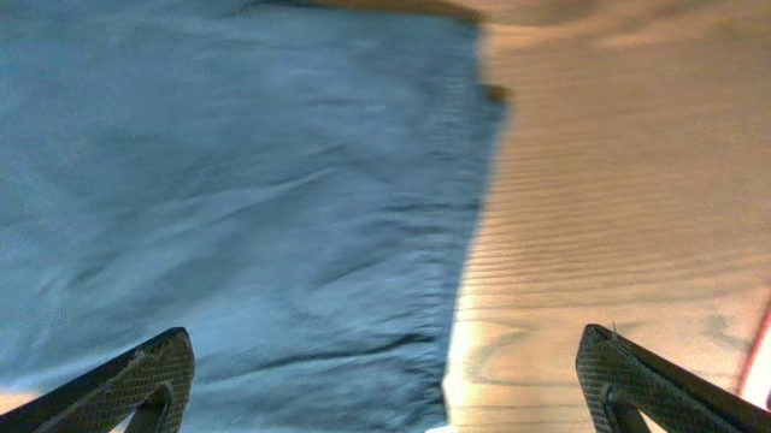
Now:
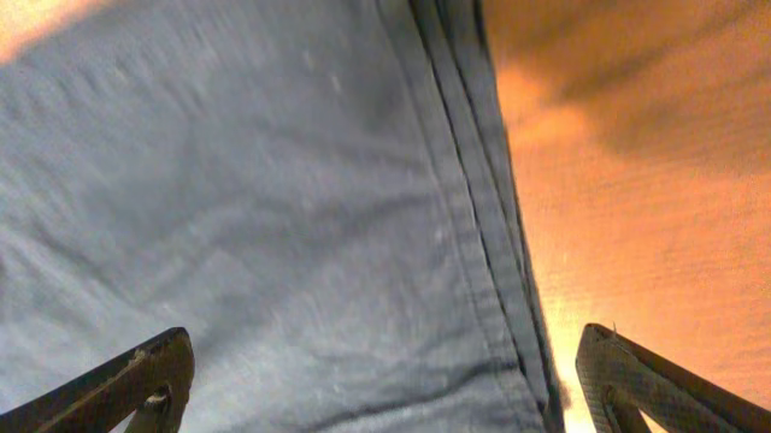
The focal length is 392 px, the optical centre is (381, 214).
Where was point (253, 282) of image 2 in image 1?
[372, 150]
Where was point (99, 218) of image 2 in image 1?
[193, 76]
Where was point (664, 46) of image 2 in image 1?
out of view
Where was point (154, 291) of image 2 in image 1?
[252, 160]
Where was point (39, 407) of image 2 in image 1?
on the gripper
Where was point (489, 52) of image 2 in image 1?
out of view
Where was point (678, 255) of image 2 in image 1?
[709, 135]
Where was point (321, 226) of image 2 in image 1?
[453, 99]
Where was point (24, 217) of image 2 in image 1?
[77, 68]
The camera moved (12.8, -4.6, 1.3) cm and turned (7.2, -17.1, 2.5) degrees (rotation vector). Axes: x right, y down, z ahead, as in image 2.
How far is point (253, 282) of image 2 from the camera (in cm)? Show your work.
Same point in image 1: (372, 150)
Lens distortion: small
Corrected for the turn = (372, 150) rotated by (-7.2, 17.1, -2.5) degrees = (489, 197)
Parallax in x = 489 − 253 = 236 px
Pixels from centre = 489 − 381 = 108 px
Depth = (focal length × move right − pixels from centre × move ahead) ÷ parallax = (392 × 12.8 − 108 × 1.3) ÷ 236 = (5017.6 − 140.4) ÷ 236 = 4877.2 ÷ 236 = 20.7 cm
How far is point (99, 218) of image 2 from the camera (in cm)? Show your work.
Same point in image 1: (193, 76)
Lens distortion: small
Corrected for the turn = (193, 76) rotated by (-7.2, 17.1, -2.5) degrees = (322, 144)
Parallax in x = 322 − 99 = 223 px
Pixels from centre = 322 − 381 = -59 px
Depth = (focal length × move right − pixels from centre × move ahead) ÷ parallax = (392 × 12.8 − (-59) × 1.3) ÷ 223 = (5017.6 − (-76.7)) ÷ 223 = 5094.3 ÷ 223 = 22.8 cm
